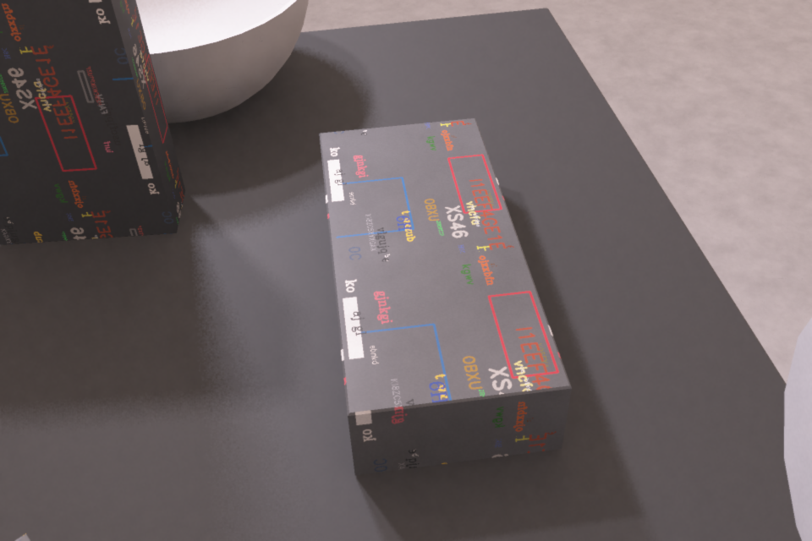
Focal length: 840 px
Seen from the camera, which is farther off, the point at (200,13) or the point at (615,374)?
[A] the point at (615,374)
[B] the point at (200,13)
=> [B]
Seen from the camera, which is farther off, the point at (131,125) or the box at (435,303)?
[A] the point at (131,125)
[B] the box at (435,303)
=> [A]
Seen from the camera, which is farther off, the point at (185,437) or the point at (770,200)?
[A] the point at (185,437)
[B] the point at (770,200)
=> [B]
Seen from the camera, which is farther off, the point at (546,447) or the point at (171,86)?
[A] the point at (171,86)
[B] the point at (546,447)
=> [A]
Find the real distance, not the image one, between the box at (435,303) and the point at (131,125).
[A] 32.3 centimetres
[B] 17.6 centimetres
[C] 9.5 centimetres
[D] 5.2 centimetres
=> [B]
